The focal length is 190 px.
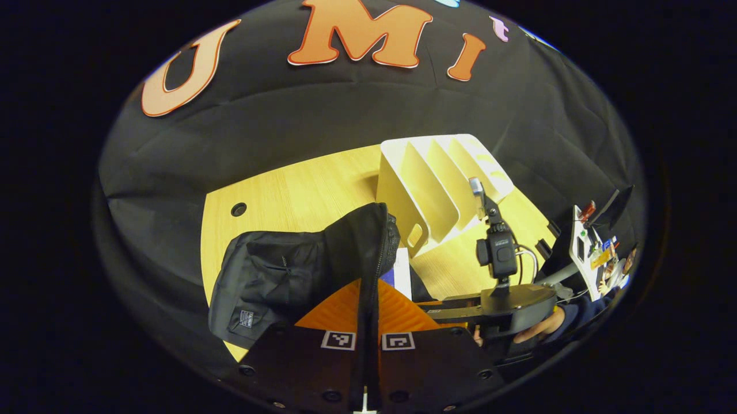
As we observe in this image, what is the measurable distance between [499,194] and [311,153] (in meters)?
0.586

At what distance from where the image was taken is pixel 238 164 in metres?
0.456

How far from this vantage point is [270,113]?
36.5cm

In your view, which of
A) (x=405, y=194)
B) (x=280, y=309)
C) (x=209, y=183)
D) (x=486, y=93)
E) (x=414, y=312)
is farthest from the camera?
(x=486, y=93)

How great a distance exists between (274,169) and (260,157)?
0.084m

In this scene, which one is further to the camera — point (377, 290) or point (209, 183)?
point (209, 183)

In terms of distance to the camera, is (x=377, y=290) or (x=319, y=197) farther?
(x=319, y=197)

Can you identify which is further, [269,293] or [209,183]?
[209,183]

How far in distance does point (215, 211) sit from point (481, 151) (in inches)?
33.57

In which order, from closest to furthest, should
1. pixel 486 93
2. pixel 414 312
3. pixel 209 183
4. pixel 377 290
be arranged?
pixel 414 312 < pixel 377 290 < pixel 209 183 < pixel 486 93

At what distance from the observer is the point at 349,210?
0.483 metres

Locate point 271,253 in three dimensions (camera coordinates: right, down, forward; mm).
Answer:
(-183, 95, 312)

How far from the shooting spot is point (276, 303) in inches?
9.93

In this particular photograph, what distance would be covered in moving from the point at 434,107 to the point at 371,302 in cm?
73.6

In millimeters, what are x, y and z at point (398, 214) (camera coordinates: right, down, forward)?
(72, 13, 418)

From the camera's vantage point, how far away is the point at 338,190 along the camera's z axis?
0.526m

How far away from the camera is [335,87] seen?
376 mm

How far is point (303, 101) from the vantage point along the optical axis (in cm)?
37.9

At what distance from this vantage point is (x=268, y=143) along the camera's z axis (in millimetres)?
451

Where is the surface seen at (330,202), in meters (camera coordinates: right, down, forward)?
(-0.099, -0.024, 0.497)

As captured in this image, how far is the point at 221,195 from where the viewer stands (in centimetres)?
48.3

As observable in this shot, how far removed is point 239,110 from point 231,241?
1.169ft

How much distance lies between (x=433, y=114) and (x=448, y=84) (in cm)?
16.9
